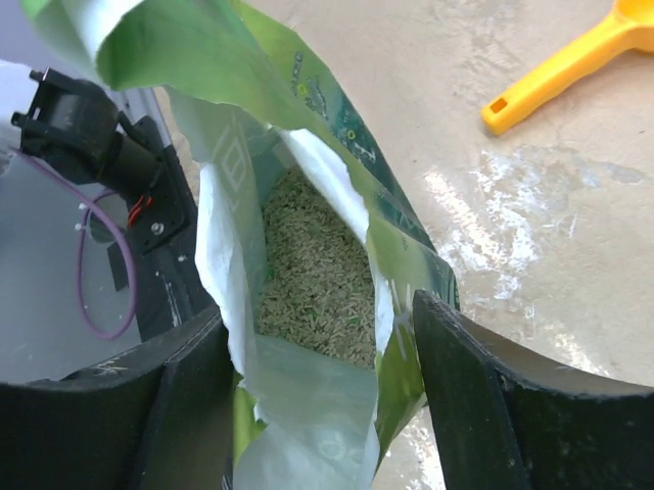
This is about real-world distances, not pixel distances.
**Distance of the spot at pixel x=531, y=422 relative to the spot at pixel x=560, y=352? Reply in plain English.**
Estimated: 0.247 metres.

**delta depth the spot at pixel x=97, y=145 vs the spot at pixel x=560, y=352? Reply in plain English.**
Estimated 0.113 metres.

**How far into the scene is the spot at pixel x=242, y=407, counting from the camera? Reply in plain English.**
I'd say 0.127 metres.

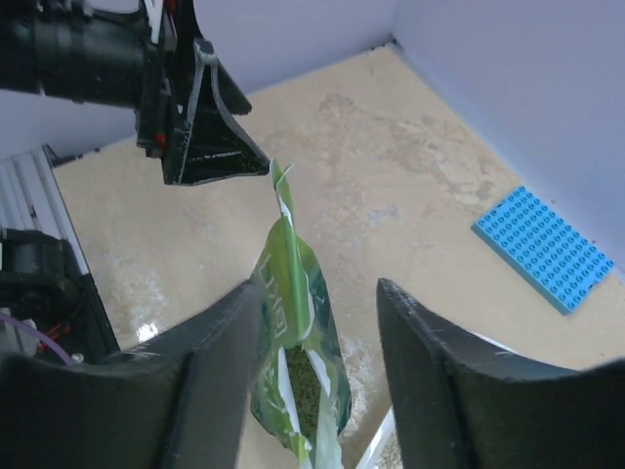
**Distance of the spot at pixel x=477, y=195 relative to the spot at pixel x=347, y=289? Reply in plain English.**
Estimated: 0.293 metres.

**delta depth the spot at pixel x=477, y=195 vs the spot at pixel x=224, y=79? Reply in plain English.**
Estimated 0.338 metres.

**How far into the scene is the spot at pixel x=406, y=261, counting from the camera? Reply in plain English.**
I'd say 0.601 metres.

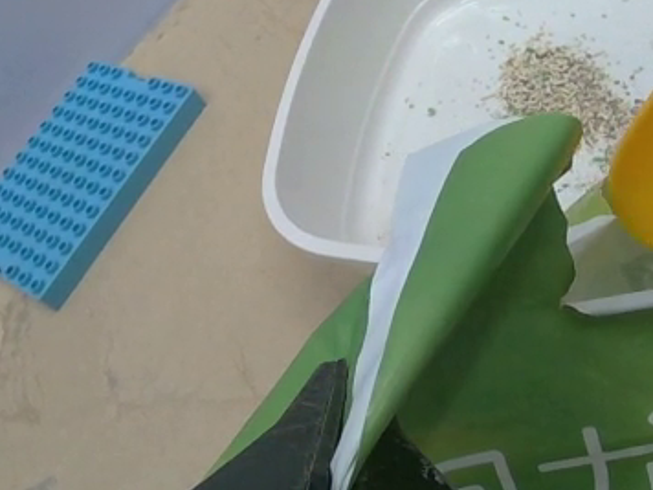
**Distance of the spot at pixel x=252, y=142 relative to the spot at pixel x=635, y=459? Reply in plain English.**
Estimated: 0.409 metres.

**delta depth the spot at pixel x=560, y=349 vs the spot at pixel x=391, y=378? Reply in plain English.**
Estimated 0.049 metres.

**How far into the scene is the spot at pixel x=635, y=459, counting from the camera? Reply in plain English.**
I'd say 0.156 metres.

